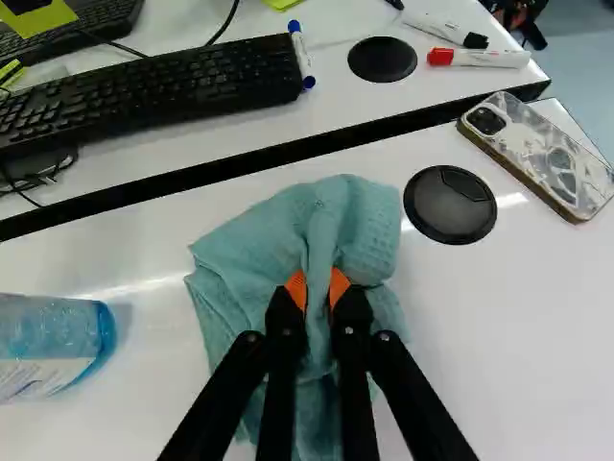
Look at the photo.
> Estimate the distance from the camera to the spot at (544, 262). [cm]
Around 20.8 centimetres.
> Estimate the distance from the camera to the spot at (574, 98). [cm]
Around 121.5 centimetres.
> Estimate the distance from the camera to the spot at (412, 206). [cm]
Around 23.4 centimetres.
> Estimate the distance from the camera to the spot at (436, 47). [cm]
Around 28.4 centimetres.
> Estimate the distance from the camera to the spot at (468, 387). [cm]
Around 18.0 centimetres.
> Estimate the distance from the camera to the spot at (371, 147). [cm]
Around 26.4 centimetres.
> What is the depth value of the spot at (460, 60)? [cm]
Around 28.3 centimetres.
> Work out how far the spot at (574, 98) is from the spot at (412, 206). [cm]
Around 182.7 centimetres.
